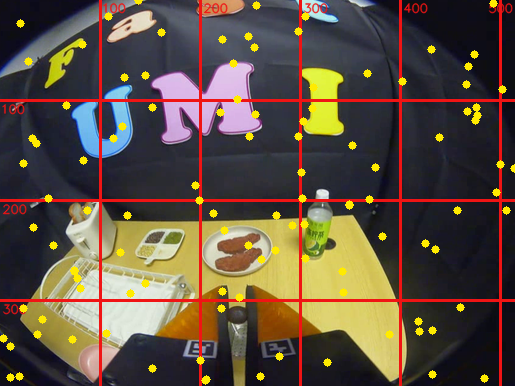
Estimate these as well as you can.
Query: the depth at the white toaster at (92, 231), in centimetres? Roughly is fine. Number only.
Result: 47
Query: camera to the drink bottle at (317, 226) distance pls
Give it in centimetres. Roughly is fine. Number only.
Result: 44
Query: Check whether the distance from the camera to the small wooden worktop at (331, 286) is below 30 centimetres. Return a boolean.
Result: false
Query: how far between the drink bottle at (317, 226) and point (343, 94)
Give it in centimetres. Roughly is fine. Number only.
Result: 56
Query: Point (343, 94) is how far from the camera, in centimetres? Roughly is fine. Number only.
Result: 60
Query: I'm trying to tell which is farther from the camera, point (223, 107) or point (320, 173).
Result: point (320, 173)
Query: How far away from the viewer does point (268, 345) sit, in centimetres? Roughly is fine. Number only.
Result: 6
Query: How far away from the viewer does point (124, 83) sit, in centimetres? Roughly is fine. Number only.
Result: 51
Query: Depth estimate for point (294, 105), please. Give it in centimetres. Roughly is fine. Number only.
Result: 62
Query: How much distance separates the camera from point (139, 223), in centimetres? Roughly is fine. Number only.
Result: 72
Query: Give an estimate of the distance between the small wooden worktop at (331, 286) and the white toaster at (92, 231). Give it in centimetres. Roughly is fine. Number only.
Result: 72
